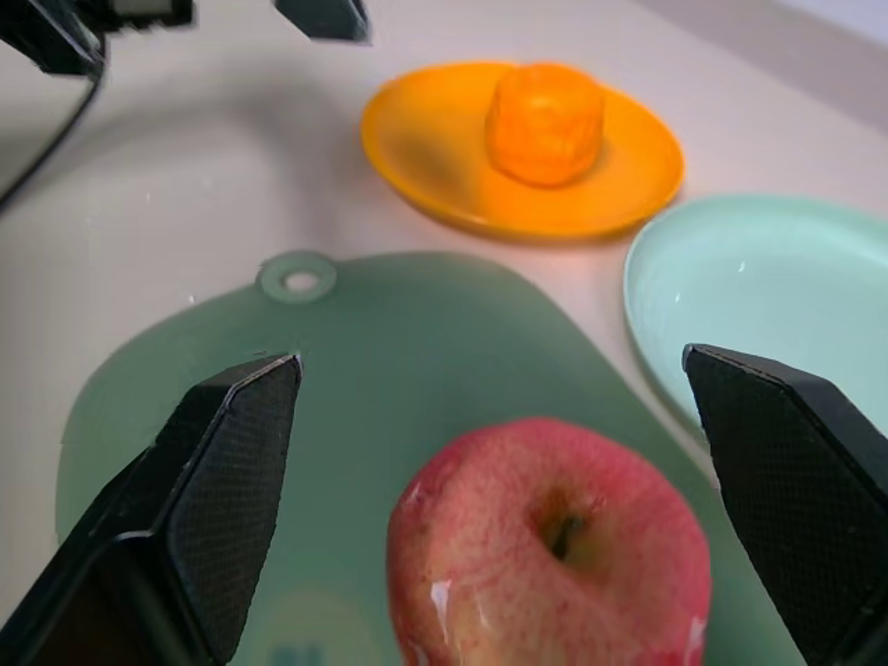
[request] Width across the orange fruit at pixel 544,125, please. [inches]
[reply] 2.7 in
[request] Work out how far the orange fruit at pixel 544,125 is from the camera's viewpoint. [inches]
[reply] 12.0 in
